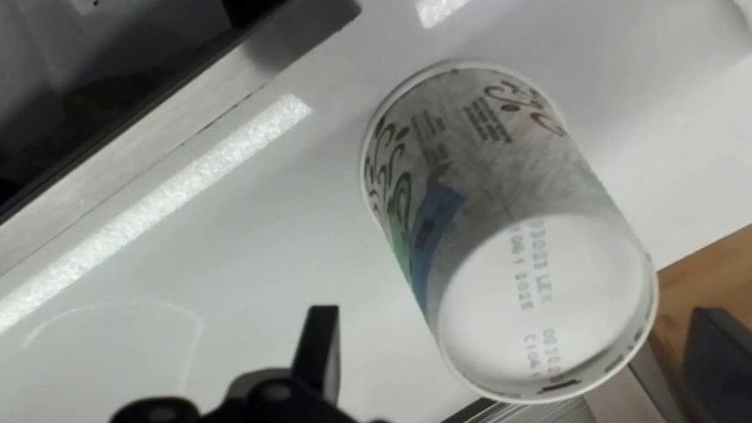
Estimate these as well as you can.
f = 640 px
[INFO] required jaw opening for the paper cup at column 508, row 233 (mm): 62
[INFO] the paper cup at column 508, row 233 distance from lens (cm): 16
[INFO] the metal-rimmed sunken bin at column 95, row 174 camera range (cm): 25
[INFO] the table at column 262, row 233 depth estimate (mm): 276
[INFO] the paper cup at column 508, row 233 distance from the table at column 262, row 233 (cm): 14
